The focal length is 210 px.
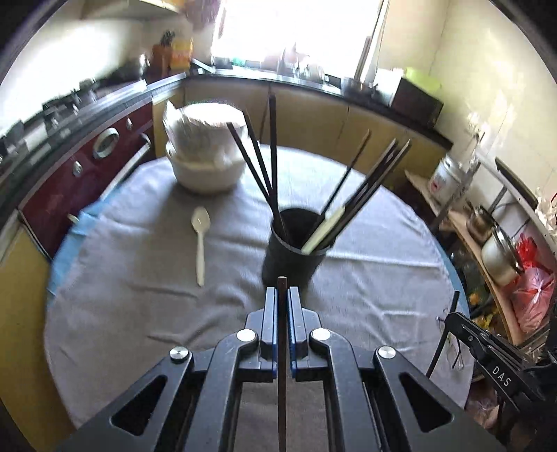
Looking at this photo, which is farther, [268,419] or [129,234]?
[129,234]

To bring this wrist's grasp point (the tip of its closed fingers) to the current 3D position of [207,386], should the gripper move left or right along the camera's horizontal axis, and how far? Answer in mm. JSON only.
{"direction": "left", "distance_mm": 20}

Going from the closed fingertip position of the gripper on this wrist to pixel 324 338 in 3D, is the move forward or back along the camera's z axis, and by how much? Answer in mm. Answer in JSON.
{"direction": "back", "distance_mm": 61}

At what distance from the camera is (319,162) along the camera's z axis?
61.4cm

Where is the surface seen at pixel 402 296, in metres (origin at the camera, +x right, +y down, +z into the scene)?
(0.229, 0.107, 0.337)

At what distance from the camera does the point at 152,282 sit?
0.872 feet

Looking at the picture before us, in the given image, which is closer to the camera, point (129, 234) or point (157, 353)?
point (157, 353)

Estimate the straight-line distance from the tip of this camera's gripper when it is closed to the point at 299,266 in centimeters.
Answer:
12.3

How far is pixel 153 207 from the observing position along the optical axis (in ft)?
1.185

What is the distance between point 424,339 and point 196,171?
50.3 cm

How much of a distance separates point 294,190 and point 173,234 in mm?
283

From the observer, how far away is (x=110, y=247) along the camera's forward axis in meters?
0.281

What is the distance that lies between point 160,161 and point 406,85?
143.4 centimetres

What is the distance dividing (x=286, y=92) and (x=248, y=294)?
989 mm

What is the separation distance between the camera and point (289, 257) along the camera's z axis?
0.797 feet

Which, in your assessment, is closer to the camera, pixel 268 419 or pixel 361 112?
pixel 268 419

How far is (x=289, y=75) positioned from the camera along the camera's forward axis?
3.537 feet

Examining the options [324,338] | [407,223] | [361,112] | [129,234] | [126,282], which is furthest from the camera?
[361,112]

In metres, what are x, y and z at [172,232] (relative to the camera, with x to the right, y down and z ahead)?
(-0.180, -0.011, 0.333)

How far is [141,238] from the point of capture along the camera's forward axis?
0.310m

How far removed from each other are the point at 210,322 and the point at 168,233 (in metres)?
0.172

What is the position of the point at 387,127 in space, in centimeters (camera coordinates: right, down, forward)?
(62.9, -64.5, 99.7)

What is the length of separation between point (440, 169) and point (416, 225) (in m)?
0.743

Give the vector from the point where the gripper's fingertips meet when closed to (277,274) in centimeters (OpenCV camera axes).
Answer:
(-0.1, 1.2, 14.6)

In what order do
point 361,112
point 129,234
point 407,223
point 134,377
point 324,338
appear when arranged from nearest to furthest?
point 324,338 → point 134,377 → point 129,234 → point 407,223 → point 361,112

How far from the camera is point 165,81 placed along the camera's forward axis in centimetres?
58.0

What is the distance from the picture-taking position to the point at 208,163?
0.341 metres
